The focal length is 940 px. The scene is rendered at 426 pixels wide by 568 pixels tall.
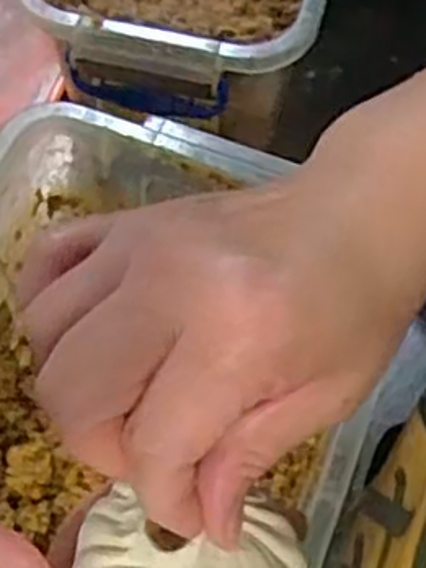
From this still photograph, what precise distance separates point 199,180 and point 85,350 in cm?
24.7

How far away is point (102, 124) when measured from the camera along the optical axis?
0.482 meters

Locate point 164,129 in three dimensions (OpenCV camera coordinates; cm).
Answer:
(-2.6, -8.1, 49.0)

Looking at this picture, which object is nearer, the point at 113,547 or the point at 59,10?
the point at 113,547

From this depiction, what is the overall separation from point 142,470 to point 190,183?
25.9 cm

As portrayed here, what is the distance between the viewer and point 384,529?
0.267 metres

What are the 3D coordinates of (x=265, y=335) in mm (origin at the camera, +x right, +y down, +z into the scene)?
(13, 13, 238)

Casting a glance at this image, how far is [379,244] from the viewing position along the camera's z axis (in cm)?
27.7

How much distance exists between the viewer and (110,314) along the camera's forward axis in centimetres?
24.7

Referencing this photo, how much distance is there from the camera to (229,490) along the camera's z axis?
26.5 centimetres

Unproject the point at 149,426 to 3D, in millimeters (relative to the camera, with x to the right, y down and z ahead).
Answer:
(-17, 37, 244)

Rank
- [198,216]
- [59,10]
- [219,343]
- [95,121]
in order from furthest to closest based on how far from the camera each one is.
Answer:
[59,10]
[95,121]
[198,216]
[219,343]

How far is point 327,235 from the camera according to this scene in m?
0.270

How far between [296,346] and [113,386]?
0.049 metres

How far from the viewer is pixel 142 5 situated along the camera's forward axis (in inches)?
21.69

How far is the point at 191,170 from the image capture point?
48.0 cm

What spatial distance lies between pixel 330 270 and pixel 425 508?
6.7 cm

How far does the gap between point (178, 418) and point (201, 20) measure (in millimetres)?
358

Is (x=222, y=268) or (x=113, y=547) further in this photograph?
(x=113, y=547)

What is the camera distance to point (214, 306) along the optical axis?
0.776 ft

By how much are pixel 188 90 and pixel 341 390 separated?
329 millimetres

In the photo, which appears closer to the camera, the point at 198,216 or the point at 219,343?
the point at 219,343

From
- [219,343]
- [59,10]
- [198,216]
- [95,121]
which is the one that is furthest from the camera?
[59,10]
